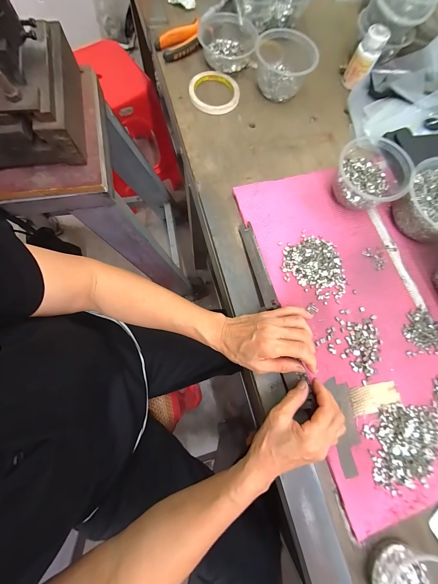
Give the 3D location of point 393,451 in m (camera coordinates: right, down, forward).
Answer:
(0.235, 0.216, 0.313)

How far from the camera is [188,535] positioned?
263mm

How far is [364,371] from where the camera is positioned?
34.0 centimetres

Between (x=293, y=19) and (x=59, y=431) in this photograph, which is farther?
(x=293, y=19)

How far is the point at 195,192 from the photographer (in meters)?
0.414

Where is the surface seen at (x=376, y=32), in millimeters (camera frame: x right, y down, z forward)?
(279, -461, 410)

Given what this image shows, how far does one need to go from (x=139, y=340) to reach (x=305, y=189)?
42.0 centimetres

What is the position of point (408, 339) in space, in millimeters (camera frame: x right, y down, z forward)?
(292, 73, 357)

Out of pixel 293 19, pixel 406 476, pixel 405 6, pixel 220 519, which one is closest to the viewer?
pixel 220 519

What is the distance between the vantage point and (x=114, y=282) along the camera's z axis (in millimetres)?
319

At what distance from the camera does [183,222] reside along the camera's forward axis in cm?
116.7

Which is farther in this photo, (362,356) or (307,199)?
(307,199)

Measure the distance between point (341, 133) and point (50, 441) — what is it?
0.650 meters

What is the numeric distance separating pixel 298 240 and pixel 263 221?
2.57 inches

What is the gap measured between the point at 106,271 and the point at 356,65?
604 mm

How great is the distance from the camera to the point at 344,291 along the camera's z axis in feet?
1.202

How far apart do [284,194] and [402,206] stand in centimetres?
18.8

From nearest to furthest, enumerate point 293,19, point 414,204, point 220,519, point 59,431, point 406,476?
point 59,431 → point 220,519 → point 406,476 → point 414,204 → point 293,19

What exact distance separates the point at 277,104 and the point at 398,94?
24.0cm

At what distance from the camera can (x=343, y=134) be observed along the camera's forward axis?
460mm

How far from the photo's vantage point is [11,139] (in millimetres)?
372

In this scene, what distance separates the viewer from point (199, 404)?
0.971 m

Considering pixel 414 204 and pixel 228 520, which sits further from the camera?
pixel 414 204
